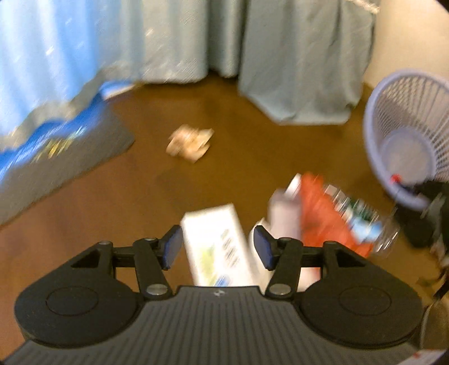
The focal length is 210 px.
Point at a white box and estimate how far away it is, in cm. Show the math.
Position in the image: (216, 241)
Endpoints: (186, 255), (246, 243)
Size in the image = sqrt((246 - 186)^2 + (255 - 243)^2) = 61 px
Real size ≈ 8.0 cm
Distance = focal length * real size / size in the image = 210 * 8.0 / 61 = 27.5 cm
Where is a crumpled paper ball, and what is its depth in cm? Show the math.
Position in the image: (189, 143)
Endpoints: (169, 136), (209, 147)
Size in the image = sqrt((209 - 169)^2 + (147 - 136)^2) = 41 px
Real size ≈ 7.8 cm
Distance = focal length * real size / size in the image = 210 * 7.8 / 41 = 40.0 cm
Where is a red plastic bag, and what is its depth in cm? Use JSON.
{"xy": [323, 213], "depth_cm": 22.6}
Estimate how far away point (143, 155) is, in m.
0.39
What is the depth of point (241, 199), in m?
0.34
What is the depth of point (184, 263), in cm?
26.3
